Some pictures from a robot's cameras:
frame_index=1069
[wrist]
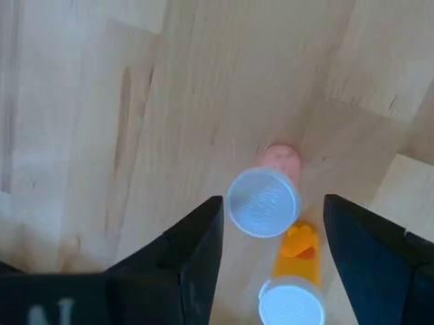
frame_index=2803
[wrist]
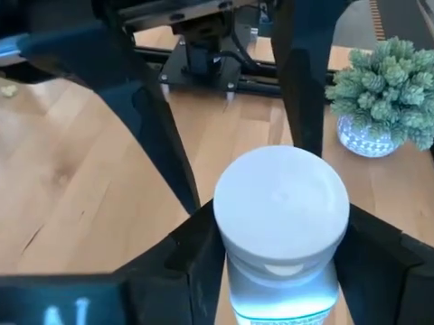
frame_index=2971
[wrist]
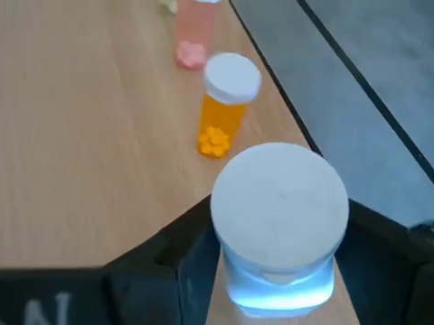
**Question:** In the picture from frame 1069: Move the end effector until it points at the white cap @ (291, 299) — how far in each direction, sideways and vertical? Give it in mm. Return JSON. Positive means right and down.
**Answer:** {"right_mm": 6, "down_mm": 33}

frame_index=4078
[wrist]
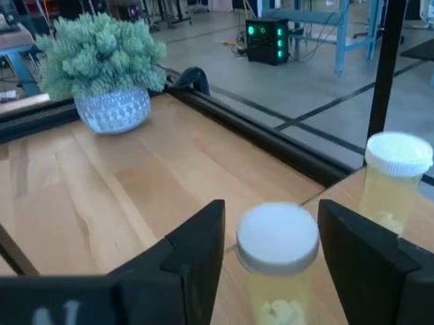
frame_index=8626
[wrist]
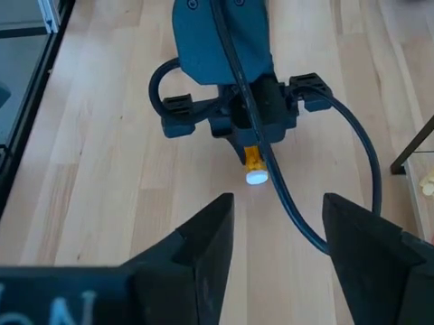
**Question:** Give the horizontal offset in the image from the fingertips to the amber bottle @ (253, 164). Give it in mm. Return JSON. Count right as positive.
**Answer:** {"right_mm": -7}

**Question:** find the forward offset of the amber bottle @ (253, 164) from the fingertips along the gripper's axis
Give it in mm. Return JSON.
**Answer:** {"estimate_mm": 229}

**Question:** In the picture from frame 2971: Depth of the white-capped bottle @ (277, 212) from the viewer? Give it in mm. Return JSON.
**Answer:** {"estimate_mm": 80}

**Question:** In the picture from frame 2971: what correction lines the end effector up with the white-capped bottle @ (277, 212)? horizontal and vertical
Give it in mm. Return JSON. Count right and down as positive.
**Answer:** {"right_mm": -3, "down_mm": -15}

